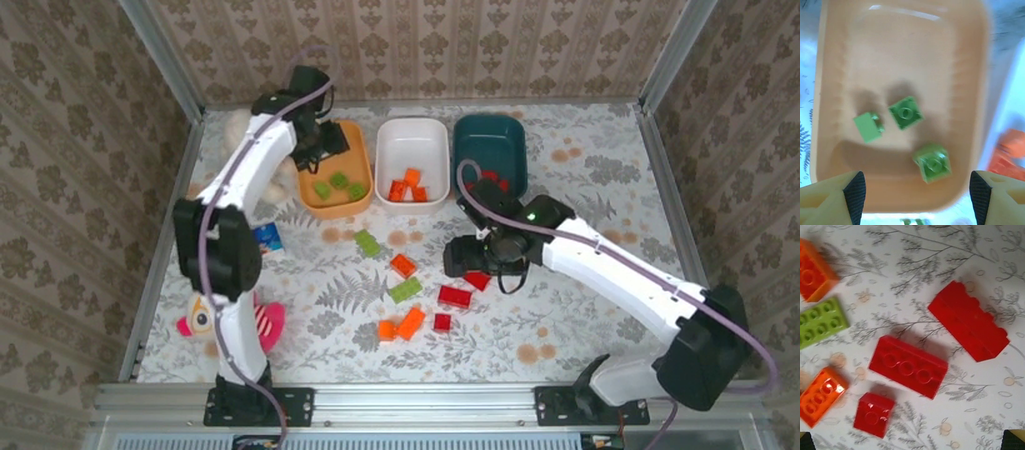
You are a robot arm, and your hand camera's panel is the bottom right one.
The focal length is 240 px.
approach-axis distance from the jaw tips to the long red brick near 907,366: 113 millimeters
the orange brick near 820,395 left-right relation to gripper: left
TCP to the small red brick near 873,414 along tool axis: 109 millimeters
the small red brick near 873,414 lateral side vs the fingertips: left
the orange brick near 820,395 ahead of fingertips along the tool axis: 134 millimeters
